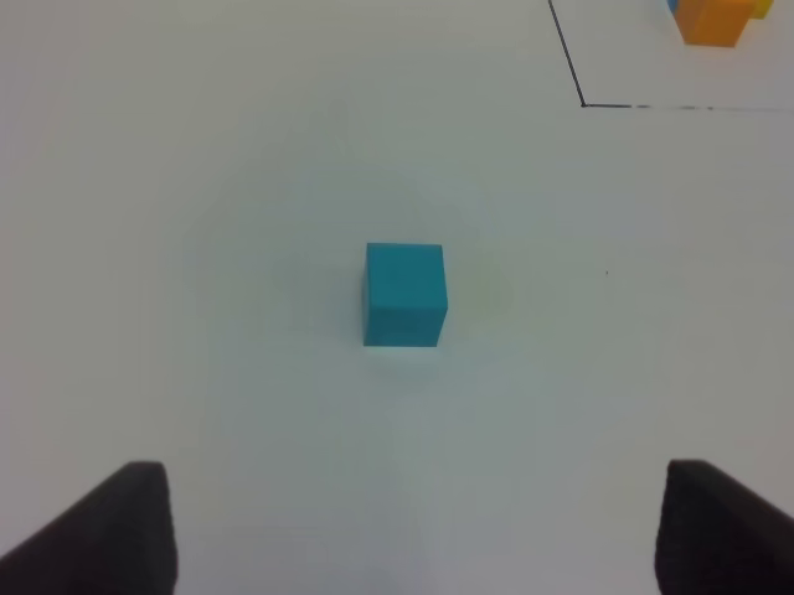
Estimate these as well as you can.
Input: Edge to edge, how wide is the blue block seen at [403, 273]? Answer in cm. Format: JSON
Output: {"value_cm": 4.0}
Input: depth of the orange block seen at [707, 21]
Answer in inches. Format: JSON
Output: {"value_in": 21.8}
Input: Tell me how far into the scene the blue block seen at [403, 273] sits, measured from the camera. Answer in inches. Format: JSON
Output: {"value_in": 14.8}
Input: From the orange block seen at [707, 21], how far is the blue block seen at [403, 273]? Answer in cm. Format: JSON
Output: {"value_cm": 34.3}
